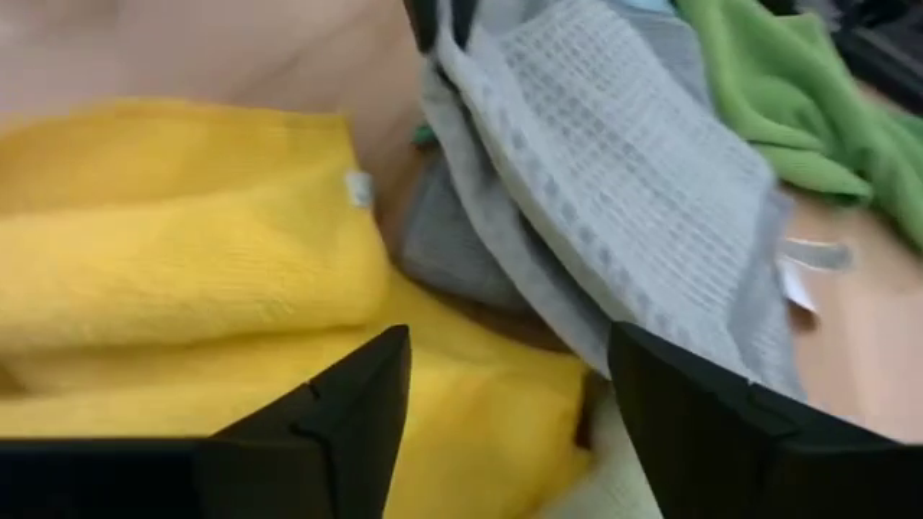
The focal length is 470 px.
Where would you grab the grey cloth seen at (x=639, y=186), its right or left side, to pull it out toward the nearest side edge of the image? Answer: right
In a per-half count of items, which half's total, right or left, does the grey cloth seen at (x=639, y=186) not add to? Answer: left
